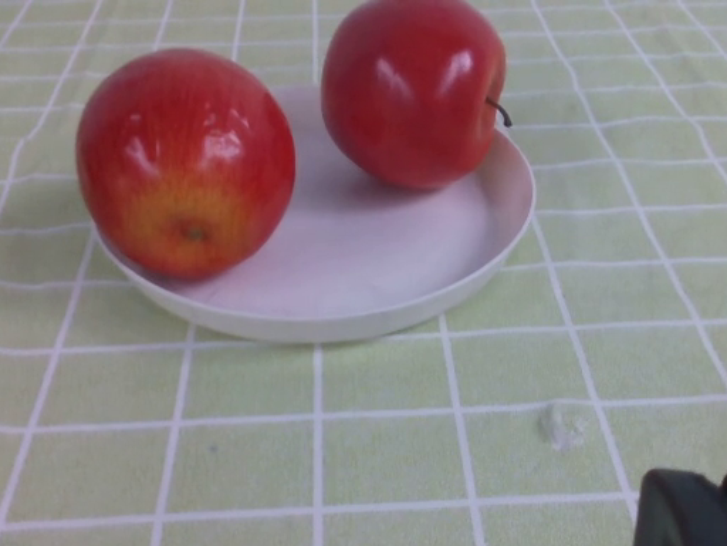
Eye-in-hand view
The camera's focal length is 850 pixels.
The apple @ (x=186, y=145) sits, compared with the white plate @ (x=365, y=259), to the left in the photo.
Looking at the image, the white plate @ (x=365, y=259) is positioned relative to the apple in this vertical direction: down.
